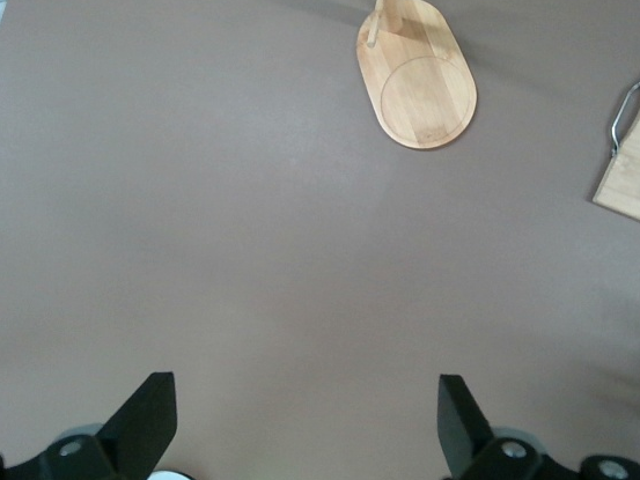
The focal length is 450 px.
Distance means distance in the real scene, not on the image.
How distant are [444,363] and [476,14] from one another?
1.579ft

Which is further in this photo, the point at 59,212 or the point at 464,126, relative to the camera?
the point at 59,212

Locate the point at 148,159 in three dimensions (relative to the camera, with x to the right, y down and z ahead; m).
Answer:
(-0.275, -0.131, 0.725)

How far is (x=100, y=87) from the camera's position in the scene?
0.750 m

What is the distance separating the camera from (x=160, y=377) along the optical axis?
0.148 metres

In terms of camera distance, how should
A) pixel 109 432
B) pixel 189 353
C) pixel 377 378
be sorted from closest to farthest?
1. pixel 109 432
2. pixel 377 378
3. pixel 189 353

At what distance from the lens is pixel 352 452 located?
0.639 meters

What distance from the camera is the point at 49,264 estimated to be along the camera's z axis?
30.37 inches

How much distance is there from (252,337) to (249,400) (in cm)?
9.6

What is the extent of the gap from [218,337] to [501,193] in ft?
1.514

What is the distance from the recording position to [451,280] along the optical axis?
0.606m

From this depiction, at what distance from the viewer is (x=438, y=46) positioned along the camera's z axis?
603 mm

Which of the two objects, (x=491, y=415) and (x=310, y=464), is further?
(x=310, y=464)

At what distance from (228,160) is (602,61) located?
53.3cm

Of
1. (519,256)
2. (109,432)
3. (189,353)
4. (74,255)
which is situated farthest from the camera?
(74,255)

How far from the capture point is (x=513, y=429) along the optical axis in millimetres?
585

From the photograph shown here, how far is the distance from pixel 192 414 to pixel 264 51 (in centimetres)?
56.9

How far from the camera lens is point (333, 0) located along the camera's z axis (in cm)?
65.1

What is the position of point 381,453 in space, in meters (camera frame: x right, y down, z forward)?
(0.086, 0.299, 0.629)

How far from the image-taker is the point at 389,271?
627mm

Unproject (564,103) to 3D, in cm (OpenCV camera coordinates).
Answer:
(32.1, -17.9, 57.1)

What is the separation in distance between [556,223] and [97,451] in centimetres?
59.4

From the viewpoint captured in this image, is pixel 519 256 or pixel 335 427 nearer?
pixel 519 256
